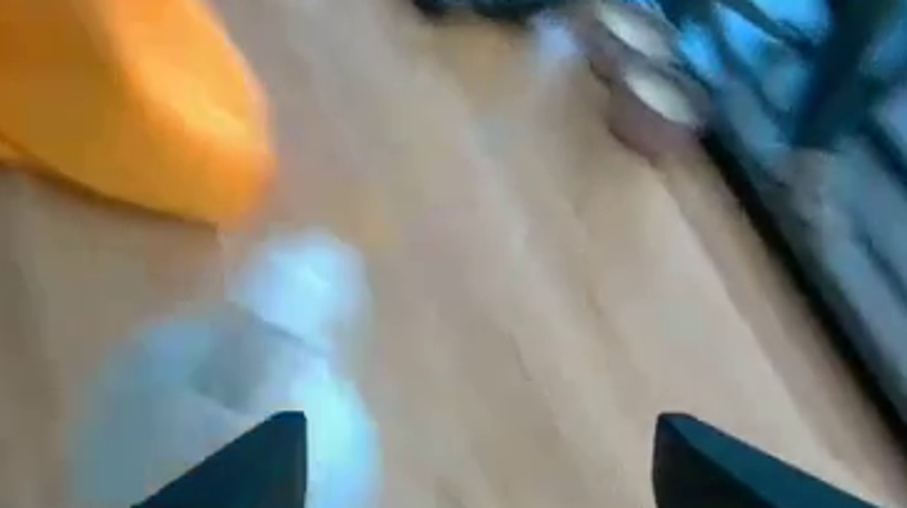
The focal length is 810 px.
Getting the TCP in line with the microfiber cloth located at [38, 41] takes 0.182 m left and 0.042 m up.
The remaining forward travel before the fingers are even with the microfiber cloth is 0.280 m.
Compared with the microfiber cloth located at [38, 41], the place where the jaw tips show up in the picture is lower.
